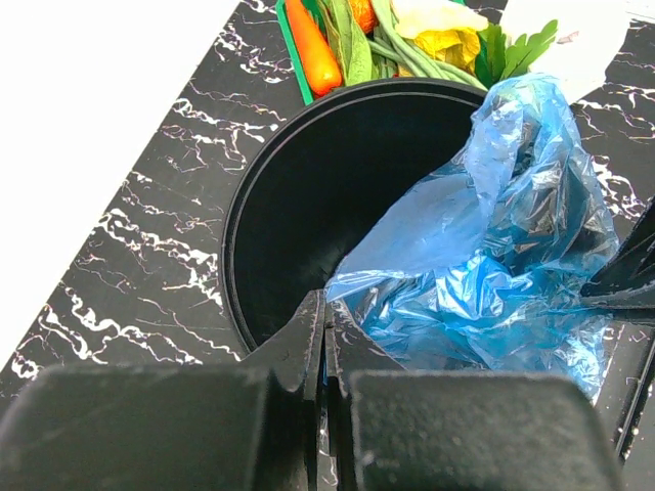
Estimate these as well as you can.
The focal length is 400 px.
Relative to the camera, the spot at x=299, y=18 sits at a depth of 55.6 centimeters.
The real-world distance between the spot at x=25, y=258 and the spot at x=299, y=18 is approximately 49.6 centimeters.
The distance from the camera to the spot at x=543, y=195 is 21.9 centimeters.
